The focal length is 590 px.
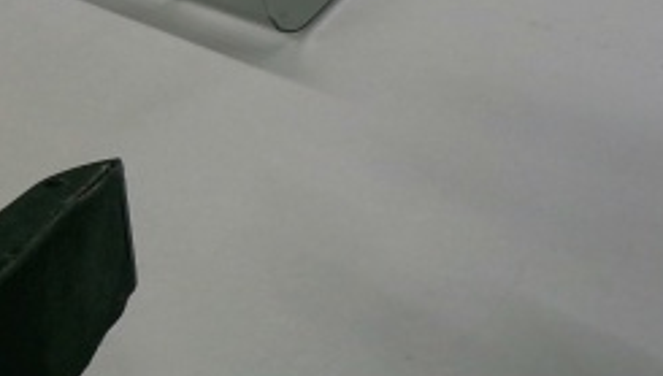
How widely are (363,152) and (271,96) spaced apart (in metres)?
0.040

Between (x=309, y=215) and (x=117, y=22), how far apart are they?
0.125 metres

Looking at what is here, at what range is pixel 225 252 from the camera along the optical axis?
155 mm

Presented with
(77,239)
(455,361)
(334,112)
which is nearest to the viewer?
(77,239)

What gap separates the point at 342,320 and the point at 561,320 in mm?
48

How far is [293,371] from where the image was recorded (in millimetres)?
133

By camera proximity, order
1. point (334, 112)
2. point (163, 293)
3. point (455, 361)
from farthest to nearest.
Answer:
point (334, 112) → point (163, 293) → point (455, 361)

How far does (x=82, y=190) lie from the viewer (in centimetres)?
7.9

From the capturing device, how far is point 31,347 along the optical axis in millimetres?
68

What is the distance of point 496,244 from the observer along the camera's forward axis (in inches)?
5.59

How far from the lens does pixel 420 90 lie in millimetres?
176

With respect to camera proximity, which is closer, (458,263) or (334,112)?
(458,263)

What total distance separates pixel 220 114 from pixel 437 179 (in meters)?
0.072

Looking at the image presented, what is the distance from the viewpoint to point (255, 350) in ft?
0.452

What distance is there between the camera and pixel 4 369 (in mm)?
64

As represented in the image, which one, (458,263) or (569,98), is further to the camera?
(569,98)

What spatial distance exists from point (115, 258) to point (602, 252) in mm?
106

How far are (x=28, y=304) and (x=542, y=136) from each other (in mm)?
131

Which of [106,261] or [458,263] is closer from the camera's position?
[106,261]

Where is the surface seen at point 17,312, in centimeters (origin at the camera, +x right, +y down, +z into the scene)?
(-3.4, 1.3, 6.5)

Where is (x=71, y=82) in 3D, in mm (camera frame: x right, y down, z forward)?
(-92, -38, 208)

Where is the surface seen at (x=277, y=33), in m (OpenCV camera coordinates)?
(-0.019, -0.054, 0.204)

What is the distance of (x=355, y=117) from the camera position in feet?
0.571
